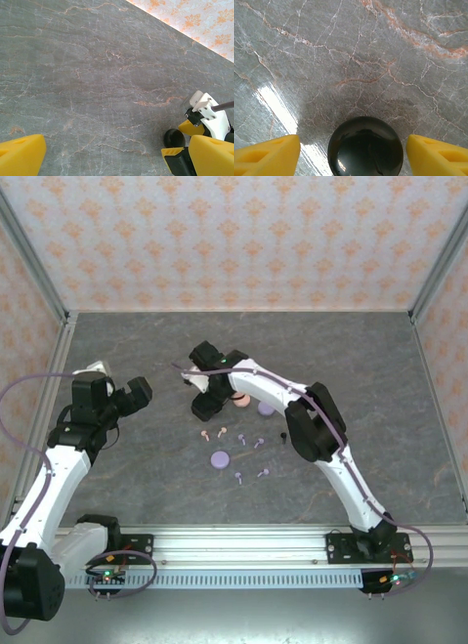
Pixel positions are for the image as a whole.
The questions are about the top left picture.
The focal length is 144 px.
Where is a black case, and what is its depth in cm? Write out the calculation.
Location: (174, 137)
Opposite edges: (163, 138), (184, 137)
Apparent span = √((184 − 163)² + (138 − 137)²) = 21 px
Physical span ≈ 4.6 cm
Depth = focal length × physical span / apparent span = 144 × 4.6 / 21 = 31.5 cm
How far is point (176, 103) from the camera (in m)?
0.365
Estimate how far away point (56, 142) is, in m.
0.232
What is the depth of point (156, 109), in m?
0.334
